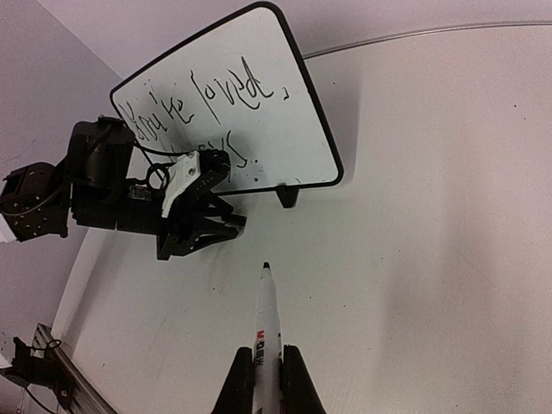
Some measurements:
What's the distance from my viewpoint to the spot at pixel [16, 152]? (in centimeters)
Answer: 55.5 centimeters.
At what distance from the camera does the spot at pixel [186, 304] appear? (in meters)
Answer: 0.390 meters.
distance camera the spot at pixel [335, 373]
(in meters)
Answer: 0.249 meters.
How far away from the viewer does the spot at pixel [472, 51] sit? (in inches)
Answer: 13.2 inches.
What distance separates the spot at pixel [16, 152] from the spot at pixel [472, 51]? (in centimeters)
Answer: 97.7 centimeters.
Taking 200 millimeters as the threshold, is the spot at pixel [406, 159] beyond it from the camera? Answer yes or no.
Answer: Yes.
